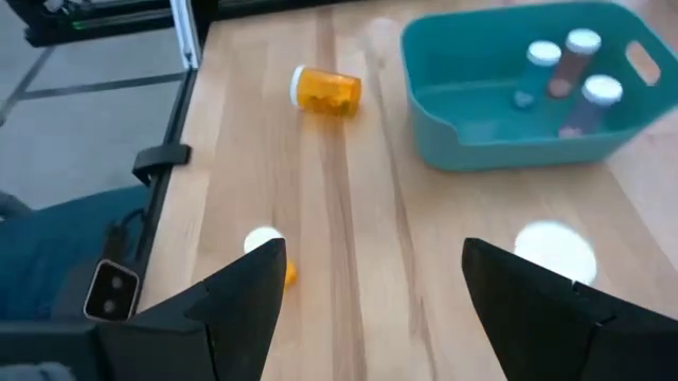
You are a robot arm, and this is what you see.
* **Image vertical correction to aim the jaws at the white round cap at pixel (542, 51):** Up
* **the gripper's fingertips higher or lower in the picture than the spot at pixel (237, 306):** Higher
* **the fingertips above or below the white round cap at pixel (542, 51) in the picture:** Below
